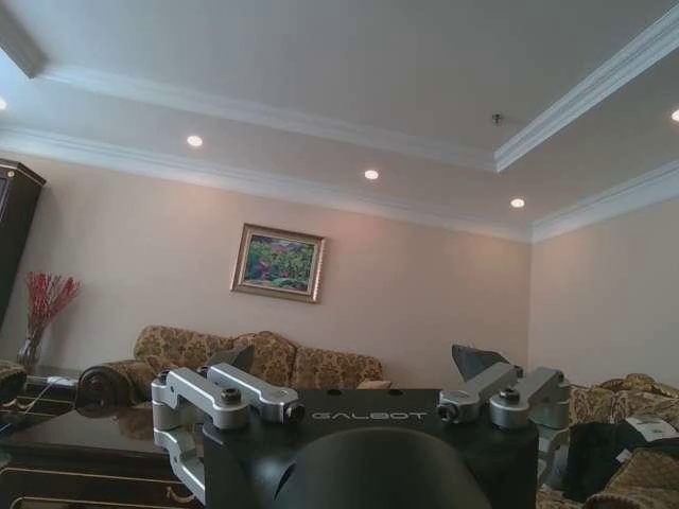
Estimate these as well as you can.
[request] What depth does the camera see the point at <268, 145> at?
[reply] Around 3.40 m.
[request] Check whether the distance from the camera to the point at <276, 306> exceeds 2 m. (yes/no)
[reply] Yes.
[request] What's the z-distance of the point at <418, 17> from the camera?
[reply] Around 2.02 m.
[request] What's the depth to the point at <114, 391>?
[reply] Around 2.62 m.
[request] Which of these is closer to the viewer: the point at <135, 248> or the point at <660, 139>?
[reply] The point at <660, 139>.
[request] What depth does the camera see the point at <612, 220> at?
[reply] Around 3.38 m.
